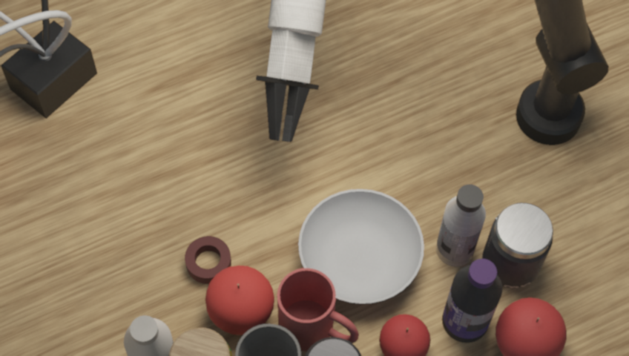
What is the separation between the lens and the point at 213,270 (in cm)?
141.1

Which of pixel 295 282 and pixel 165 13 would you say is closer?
pixel 295 282

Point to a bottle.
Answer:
(472, 301)

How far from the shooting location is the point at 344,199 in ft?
4.737

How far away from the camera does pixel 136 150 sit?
150.9 cm

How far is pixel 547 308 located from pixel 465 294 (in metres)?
0.114

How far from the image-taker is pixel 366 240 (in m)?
1.449

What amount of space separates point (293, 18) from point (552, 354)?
0.489m

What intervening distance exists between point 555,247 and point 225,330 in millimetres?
428

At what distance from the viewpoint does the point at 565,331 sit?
1.342 metres

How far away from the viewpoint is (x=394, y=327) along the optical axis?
1344mm

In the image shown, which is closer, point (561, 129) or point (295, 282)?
point (295, 282)

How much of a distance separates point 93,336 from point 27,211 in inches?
7.59

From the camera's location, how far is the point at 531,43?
1.597m

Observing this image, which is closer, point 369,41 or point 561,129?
point 561,129

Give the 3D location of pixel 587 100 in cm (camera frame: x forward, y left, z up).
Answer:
(155.5, -36.7, 10.4)

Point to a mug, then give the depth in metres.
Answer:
(311, 303), 1.408 metres

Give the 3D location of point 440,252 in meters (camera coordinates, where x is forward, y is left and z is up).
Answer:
(1.430, -0.155, -0.092)

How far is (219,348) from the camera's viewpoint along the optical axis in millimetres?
1259
